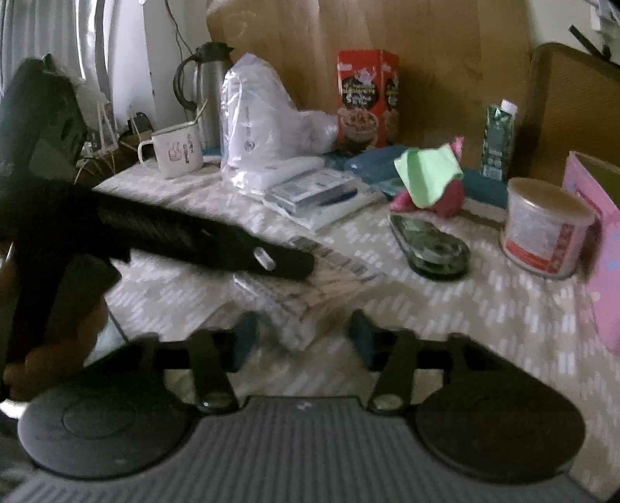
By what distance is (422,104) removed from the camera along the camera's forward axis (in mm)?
423

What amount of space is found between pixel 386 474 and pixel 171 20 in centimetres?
94.5

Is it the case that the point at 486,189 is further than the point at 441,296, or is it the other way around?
the point at 486,189

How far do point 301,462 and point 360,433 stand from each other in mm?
13

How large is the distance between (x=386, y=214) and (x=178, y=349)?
21.7 centimetres

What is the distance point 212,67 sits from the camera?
0.497m

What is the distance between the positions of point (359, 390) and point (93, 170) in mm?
807

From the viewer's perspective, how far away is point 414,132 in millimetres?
457

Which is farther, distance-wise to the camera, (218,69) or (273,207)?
(218,69)

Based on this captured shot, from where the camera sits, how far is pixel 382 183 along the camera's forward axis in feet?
0.966

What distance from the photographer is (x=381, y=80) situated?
35.6 centimetres

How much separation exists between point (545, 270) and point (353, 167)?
22.4 centimetres

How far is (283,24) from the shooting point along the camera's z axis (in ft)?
1.555

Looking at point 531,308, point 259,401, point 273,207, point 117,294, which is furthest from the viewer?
point 273,207

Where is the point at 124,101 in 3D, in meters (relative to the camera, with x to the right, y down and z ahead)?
(-0.595, -0.503, 0.734)

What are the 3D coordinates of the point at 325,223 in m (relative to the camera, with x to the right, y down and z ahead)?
(0.019, -0.024, 0.246)

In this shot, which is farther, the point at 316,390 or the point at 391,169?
the point at 391,169

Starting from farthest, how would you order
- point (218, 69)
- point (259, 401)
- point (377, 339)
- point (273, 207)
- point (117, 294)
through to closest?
point (218, 69) > point (273, 207) > point (117, 294) > point (377, 339) > point (259, 401)

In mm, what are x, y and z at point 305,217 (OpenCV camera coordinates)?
(2, -29, 245)

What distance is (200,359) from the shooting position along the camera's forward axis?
72 millimetres

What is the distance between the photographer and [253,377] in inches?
5.02

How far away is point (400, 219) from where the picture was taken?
0.717 feet

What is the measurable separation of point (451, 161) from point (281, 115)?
20.5cm
